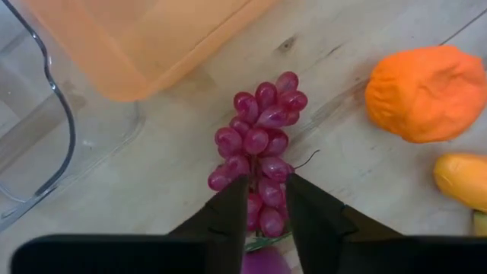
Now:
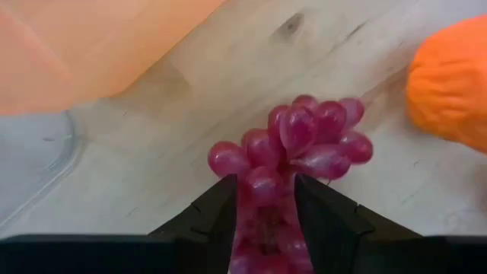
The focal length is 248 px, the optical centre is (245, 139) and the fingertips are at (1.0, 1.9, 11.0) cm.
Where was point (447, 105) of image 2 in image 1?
[383, 108]
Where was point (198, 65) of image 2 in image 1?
[222, 69]
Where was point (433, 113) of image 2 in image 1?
[377, 112]
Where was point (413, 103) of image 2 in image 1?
[367, 104]
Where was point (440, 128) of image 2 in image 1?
[381, 122]
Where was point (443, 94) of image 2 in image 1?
[381, 100]
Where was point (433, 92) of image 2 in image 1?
[376, 98]
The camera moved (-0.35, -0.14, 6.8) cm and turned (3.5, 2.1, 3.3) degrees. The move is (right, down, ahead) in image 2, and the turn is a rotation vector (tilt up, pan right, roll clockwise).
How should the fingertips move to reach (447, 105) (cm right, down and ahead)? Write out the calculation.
Match in image 1: (383, 108)
Lens distortion: small
With the camera's turn undone = (383, 108) rotated by (-3.5, -2.1, -3.3) degrees = (369, 116)
Shift in x = 369 - 447 = -78 px
Pixels from centre = 369 - 245 = 124 px
Depth = (focal length * move right - pixels from centre * move ahead) / shift = (248 * (-0.35) - 124 * 6.8) / (-78) = (-86.8 - 843.2) / (-78) = -930 / (-78) = 11.9 cm
Right of the camera = (x - centre x) * depth / focal length = (447 - 245) * 11.9 / 248 = 9.7 cm
Down from the camera = (y - centre y) * depth / focal length = (105 - 139) * 11.9 / 248 = -1.6 cm
Offset = (right, down, depth) - fingertips = (9.7, -1.6, 11.9) - (1.0, 1.9, 11.0) = (8.7, -3.5, 0.9) cm
Between the fingers? no
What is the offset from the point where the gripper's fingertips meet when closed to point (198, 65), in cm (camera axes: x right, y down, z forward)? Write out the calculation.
Match in image 1: (222, 69)
Lens distortion: small
With the camera's turn undone = (222, 69) rotated by (-3.5, -2.1, -3.3) degrees = (210, 87)
Shift in y = 87 - 65 = 22 px
Pixels from centre = 87 - 139 = -52 px
Depth = (focal length * move down - pixels from centre * move ahead) / shift = (248 * (-0.14) - (-52) * 6.8) / 22 = (-34.72 - (-353.6)) / 22 = 318.88 / 22 = 14.5 cm
Right of the camera = (x - centre x) * depth / focal length = (198 - 245) * 14.5 / 248 = -2.7 cm
Down from the camera = (y - centre y) * depth / focal length = (65 - 139) * 14.5 / 248 = -4.3 cm
Offset = (right, down, depth) - fingertips = (-2.7, -4.3, 14.5) - (1.0, 1.9, 11.0) = (-3.7, -6.2, 3.5) cm
Between the fingers? no
